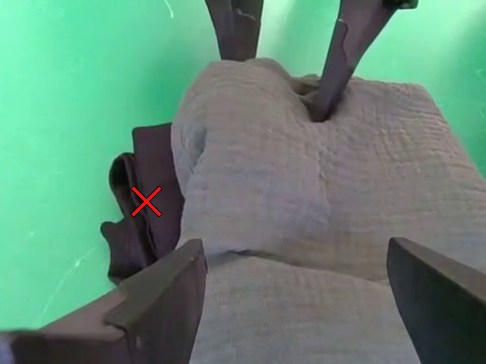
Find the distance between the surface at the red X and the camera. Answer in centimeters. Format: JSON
{"answer_cm": 18.6}
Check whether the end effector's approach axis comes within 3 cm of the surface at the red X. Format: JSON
{"answer": false}
